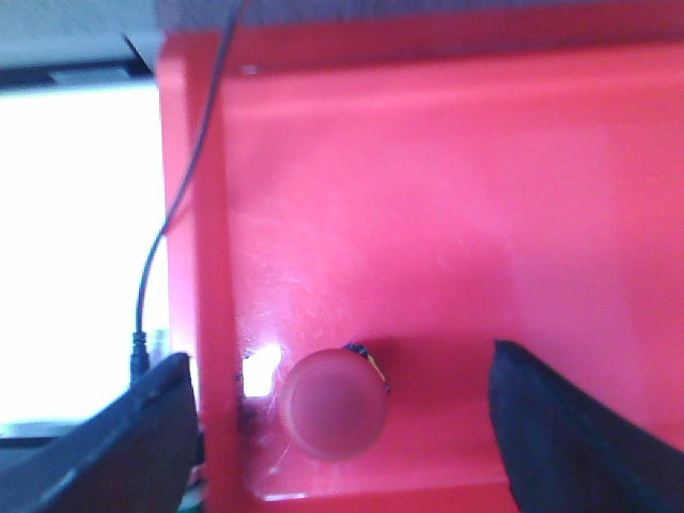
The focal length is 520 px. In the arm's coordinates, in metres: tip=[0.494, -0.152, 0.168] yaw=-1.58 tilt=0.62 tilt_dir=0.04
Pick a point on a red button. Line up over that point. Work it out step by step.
Red button: at (333, 402)
Where the gripper would land: (355, 387)
Error right in the image ~ -0.007 m
Error up in the image ~ -0.005 m
Image right, in the arm's axes = (cos(yaw), sin(yaw)) = (cos(-1.58), sin(-1.58)) = (-0.009, -1.000)
Image up, in the arm's axes = (-sin(yaw), cos(yaw)) = (1.000, -0.009)
Move = error right * image right + error up * image up = -0.007 * (-0.009, -1.000) + (-0.005) * (1.000, -0.009) = (-0.005, 0.007) m
New position = tip + move = (0.494, -0.152) + (-0.005, 0.007) = (0.489, -0.145) m
Distance to move = sqrt((-0.005)**2 + 0.007**2) = 0.009 m
Lined up to begin with (within 0.02 m)? 0.009 < 0.02, so yes
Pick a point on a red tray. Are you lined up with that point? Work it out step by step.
Red tray: at (450, 213)
Where the gripper would land: (355, 387)
Error right in the image ~ 0.051 m
Error up in the image ~ 0.085 m
Image right, in the arm's axes = (cos(yaw), sin(yaw)) = (cos(-1.58), sin(-1.58)) = (-0.009, -1.000)
Image up, in the arm's axes = (-sin(yaw), cos(yaw)) = (1.000, -0.009)
Move = error right * image right + error up * image up = 0.051 * (-0.009, -1.000) + 0.085 * (1.000, -0.009) = (0.085, -0.052) m
New position = tip + move = (0.494, -0.152) + (0.085, -0.052) = (0.579, -0.204) m
Distance to move = sqrt(0.085**2 + (-0.052)**2) = 0.100 m
Lined up (within 0.02 m)? 0.100 >= 0.02, so no
